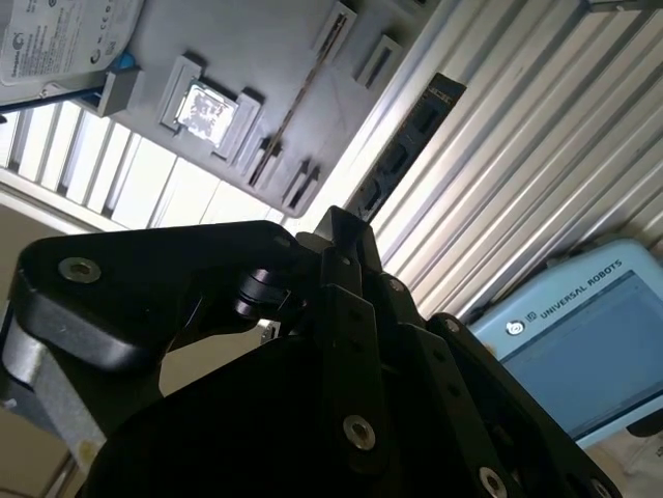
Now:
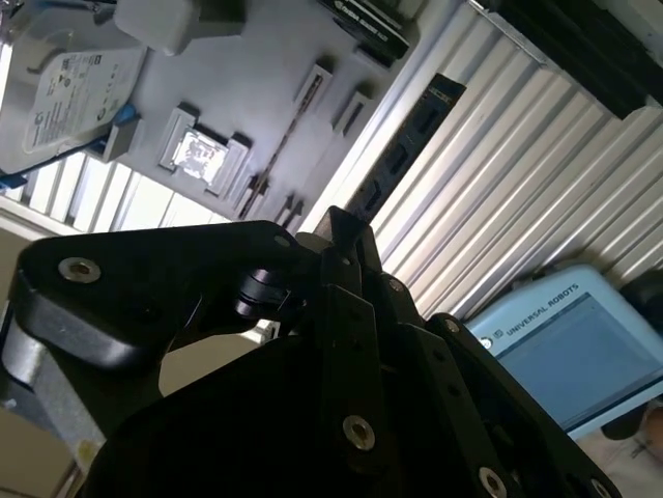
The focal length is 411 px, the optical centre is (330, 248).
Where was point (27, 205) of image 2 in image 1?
[16, 173]
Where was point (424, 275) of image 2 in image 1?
[449, 252]
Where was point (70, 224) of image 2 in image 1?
[63, 194]
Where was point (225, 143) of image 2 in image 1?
[234, 99]
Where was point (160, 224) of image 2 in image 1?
[161, 194]
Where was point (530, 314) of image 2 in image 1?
[567, 295]
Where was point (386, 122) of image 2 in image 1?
[414, 77]
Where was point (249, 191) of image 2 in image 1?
[260, 153]
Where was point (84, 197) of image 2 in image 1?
[78, 163]
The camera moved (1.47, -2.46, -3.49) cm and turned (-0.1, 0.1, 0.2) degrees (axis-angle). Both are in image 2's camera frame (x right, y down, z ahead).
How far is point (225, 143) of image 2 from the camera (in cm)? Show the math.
Same point in image 1: (234, 99)
Lens distortion: small
Without the rotation = (234, 99) rotated by (0.1, -0.1, -0.2) degrees = (233, 98)
Parallax in y = 98 - 143 = -45 px
Pixels from centre = 98 - 248 = -150 px
Depth = (focal length · move down - pixels from centre · move ahead) / parallax = (411 · (-2.46) - (-150) · (-3.49)) / (-45) = (-1011.06 - 523.5) / (-45) = -1534.56 / (-45) = 34.1 cm
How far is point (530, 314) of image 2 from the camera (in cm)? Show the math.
Same point in image 1: (567, 295)
Lens distortion: small
Without the rotation = (567, 295) rotated by (0.1, -0.1, -0.2) degrees = (566, 293)
Parallax in x = 566 - 530 = 36 px
Pixels from centre = 566 - 330 = 236 px
Depth = (focal length · move right - pixels from centre · move ahead) / parallax = (411 · 1.47 - 236 · (-3.49)) / 36 = (604.17 - (-823.64)) / 36 = 1427.81 / 36 = 39.7 cm
